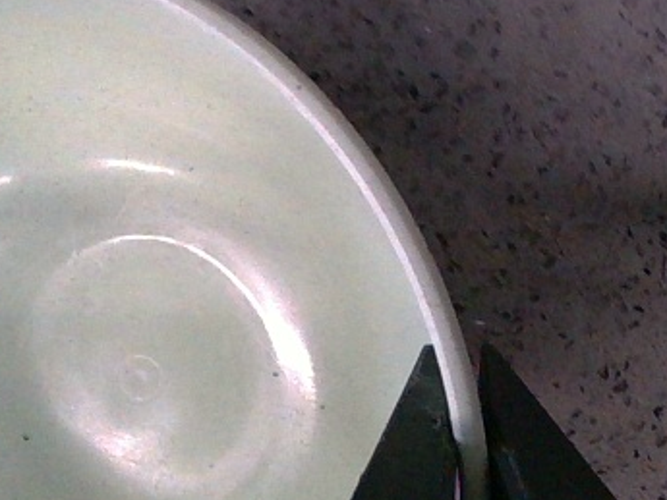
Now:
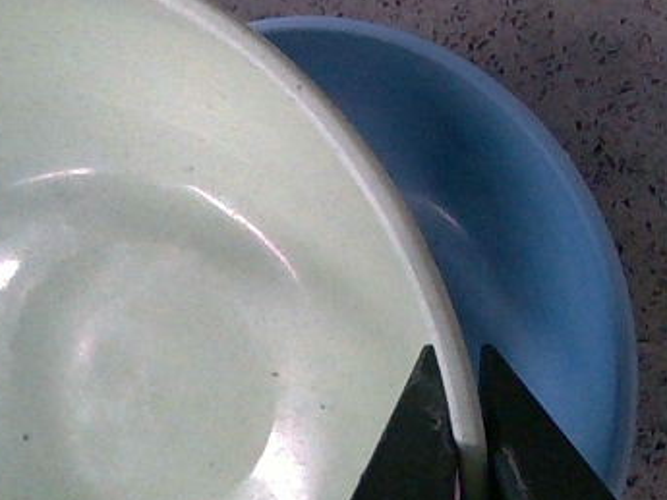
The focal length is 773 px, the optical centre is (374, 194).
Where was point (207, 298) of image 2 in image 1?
moved
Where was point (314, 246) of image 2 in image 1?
moved
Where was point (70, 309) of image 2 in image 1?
moved
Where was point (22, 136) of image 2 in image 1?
moved
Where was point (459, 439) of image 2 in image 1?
on the gripper
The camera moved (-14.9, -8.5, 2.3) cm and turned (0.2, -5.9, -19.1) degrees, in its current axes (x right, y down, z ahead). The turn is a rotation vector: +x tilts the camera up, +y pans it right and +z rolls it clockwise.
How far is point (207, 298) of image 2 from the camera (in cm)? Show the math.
In image 1: it moved, so can't triangulate
Estimated depth ≈ 13.8 cm
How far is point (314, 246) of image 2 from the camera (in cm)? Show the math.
In image 1: it moved, so can't triangulate
Estimated depth ≈ 12.4 cm
